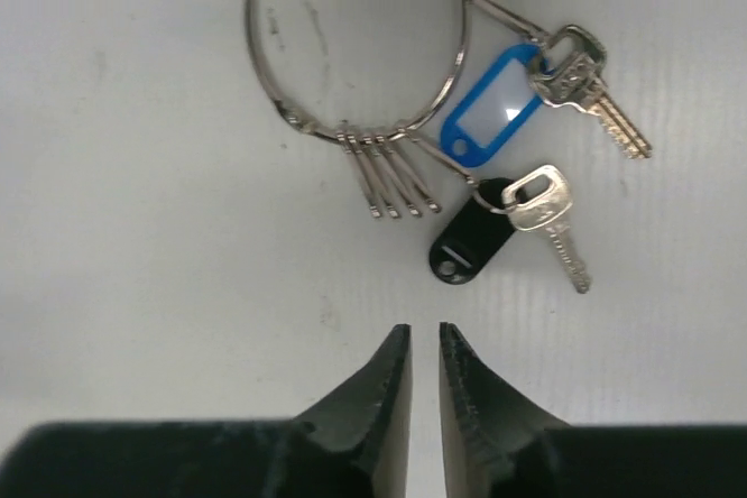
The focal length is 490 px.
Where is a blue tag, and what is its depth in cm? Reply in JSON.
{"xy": [494, 108], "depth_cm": 17.5}
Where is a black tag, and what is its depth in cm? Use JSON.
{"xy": [470, 247], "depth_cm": 19.2}
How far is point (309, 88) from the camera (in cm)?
18.5
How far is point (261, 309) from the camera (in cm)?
22.4
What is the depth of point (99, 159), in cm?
21.2
